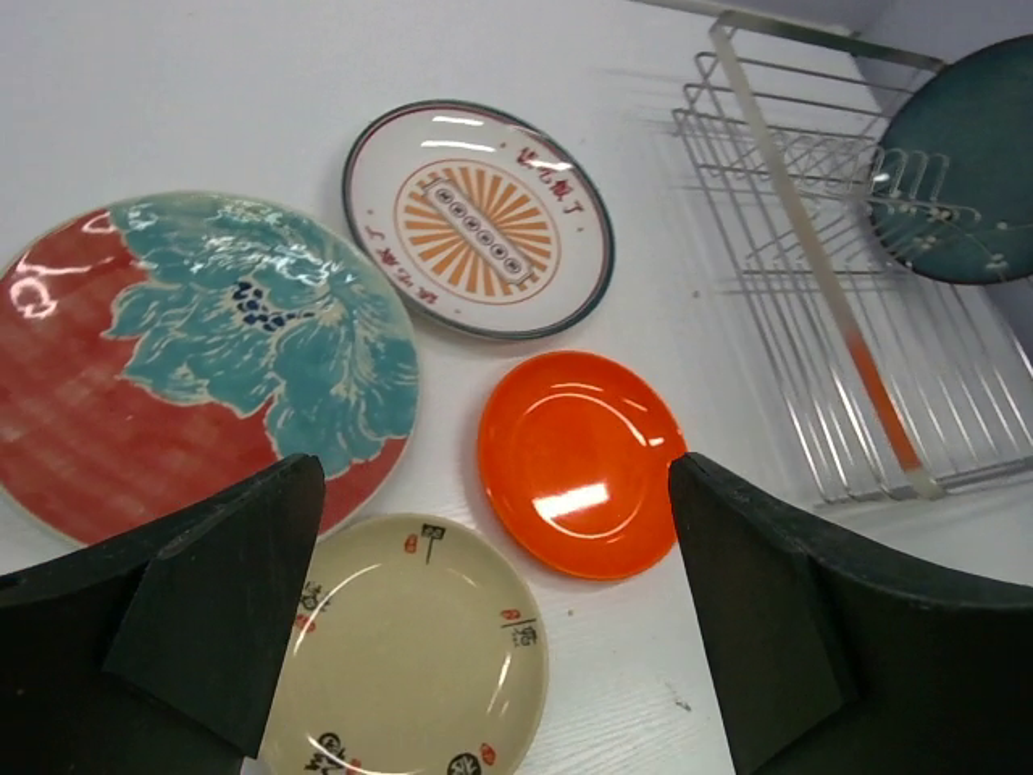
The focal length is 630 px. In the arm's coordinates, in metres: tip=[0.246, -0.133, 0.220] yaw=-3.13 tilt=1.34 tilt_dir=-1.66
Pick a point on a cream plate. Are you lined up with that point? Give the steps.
Cream plate: pixel (412, 654)
Where the gripper would land if lowered vertically: (364, 588)
Gap right in the image ≈ 0.028 m
Gap up in the image ≈ -0.032 m
Image right, in the arm's axes = (cos(yaw), sin(yaw)) = (cos(-3.13), sin(-3.13)) = (-1.000, -0.012)
Image up, in the arm's axes = (-sin(yaw), cos(yaw)) = (0.012, -1.000)
Move = gap right × image right + gap up × image up = 0.028 × (-1.000, -0.012) + (-0.032) × (0.012, -1.000) = (-0.028, 0.032) m
New position = tip + move = (0.246, -0.133) + (-0.028, 0.032) = (0.218, -0.101) m
Distance to move = √((-0.028)² + 0.032²) = 0.043 m
Lined up (within 0.02 m)? 0.043 ≥ 0.02, so no
